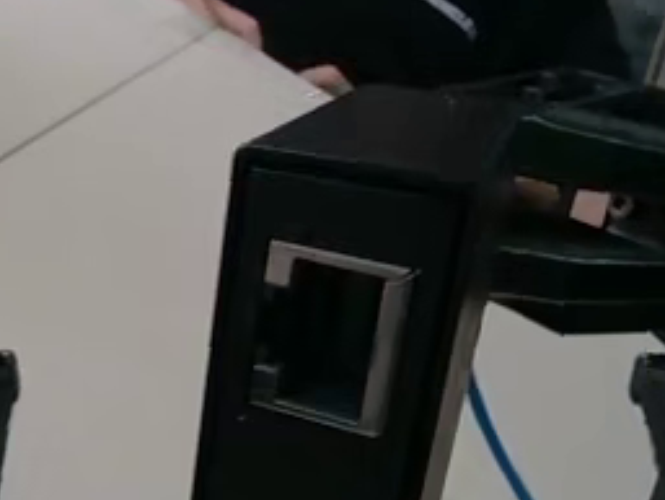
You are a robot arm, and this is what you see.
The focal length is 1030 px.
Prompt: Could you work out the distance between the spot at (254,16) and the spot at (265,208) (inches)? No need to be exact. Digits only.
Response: 34

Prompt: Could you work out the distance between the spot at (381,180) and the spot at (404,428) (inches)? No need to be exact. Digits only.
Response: 1

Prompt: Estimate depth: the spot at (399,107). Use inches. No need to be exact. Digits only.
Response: 5

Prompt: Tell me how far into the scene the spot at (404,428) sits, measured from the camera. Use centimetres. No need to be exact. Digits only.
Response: 9

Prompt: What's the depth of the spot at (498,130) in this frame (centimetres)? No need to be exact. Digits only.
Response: 11

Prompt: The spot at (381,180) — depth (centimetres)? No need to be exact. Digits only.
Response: 9

